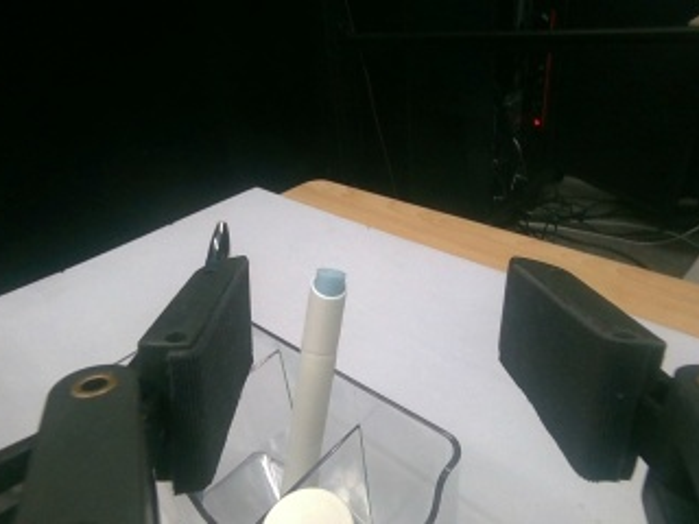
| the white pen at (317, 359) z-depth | 16.4 cm |
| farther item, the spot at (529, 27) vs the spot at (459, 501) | the spot at (529, 27) |
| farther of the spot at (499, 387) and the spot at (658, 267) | the spot at (658, 267) |
